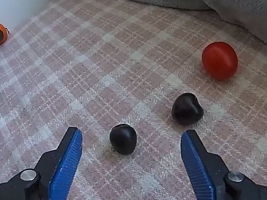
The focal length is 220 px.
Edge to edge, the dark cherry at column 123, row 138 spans 2.0cm.
